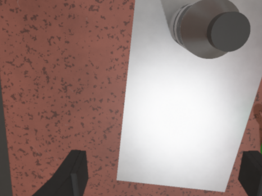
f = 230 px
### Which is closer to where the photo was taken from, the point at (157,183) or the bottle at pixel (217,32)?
The bottle at pixel (217,32).

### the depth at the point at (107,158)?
Around 412 mm.

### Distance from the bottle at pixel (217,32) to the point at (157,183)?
Around 329 mm.

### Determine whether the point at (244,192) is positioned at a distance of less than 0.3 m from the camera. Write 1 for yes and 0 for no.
0

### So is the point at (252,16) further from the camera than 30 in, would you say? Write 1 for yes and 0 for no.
0

